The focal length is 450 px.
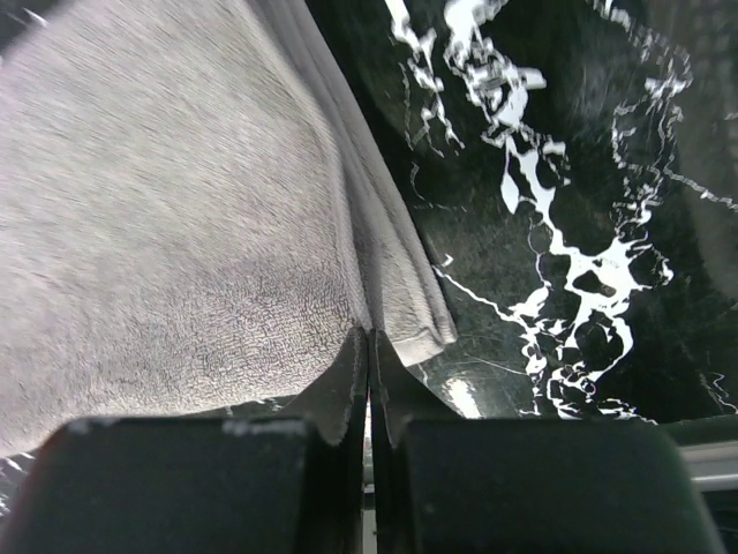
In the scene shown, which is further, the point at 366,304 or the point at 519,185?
the point at 366,304

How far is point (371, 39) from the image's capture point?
163 millimetres

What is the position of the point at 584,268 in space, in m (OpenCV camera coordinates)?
(0.088, -0.006, 0.189)

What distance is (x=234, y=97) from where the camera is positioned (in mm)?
177

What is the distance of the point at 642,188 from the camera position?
0.167 meters

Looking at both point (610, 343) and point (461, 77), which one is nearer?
point (461, 77)

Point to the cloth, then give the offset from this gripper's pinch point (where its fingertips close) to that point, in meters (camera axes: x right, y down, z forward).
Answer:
(174,232), offset (-0.091, -0.042, 0.061)

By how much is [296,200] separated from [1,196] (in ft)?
0.488

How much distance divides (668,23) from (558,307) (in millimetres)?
111

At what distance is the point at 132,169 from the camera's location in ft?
0.650

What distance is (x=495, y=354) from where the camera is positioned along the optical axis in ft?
0.730

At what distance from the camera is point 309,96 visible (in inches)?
6.65

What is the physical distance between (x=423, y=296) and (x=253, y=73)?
0.379 feet

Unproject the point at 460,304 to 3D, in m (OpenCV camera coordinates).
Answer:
(0.041, 0.010, 0.212)

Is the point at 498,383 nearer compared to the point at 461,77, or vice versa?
the point at 461,77

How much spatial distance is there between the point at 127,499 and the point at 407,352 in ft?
0.629

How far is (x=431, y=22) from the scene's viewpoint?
15.6 cm

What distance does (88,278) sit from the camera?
0.231 meters
